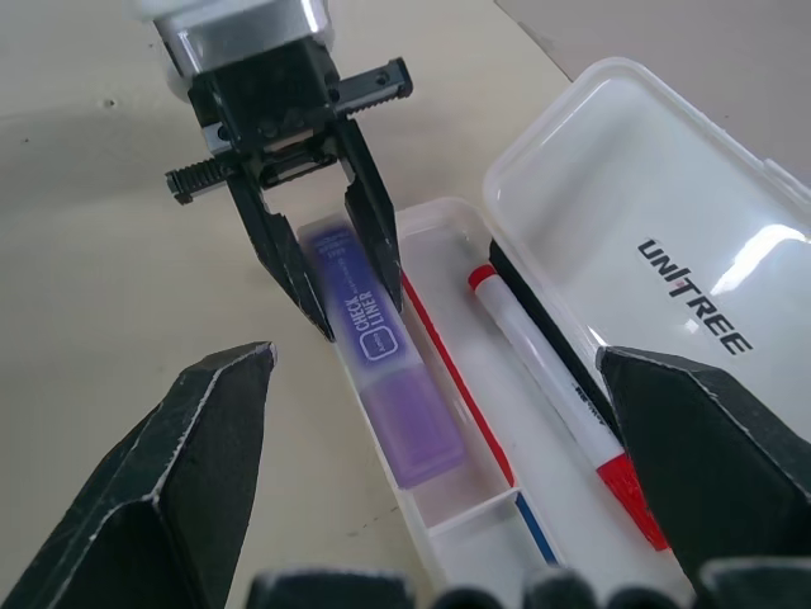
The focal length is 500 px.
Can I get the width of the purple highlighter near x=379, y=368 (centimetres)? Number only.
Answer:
2.5
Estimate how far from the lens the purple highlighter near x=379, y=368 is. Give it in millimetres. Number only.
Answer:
174
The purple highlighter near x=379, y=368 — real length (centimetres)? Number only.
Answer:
10.6
